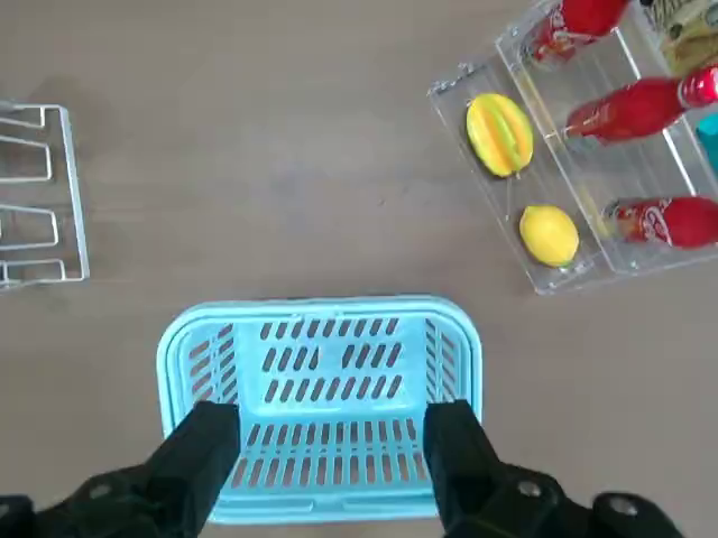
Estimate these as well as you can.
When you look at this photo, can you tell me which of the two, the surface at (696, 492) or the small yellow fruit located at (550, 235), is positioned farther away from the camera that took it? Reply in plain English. Of the surface at (696, 492) and the small yellow fruit located at (550, 235), the one sitting further away is the surface at (696, 492).
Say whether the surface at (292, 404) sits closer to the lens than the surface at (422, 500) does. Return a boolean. false
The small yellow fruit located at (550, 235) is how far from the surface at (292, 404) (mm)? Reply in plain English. The vector from the surface at (292, 404) to the small yellow fruit located at (550, 235) has a length of 413 millimeters.
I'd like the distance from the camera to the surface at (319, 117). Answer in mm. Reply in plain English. Looking through the camera, the surface at (319, 117) is about 564 millimeters away.
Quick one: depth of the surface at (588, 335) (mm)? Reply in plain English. The camera is separated from the surface at (588, 335) by 611 millimeters.
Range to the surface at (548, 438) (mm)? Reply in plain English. The surface at (548, 438) is at a depth of 634 millimeters.
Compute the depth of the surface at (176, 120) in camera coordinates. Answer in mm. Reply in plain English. The photo places the surface at (176, 120) at a depth of 562 millimeters.
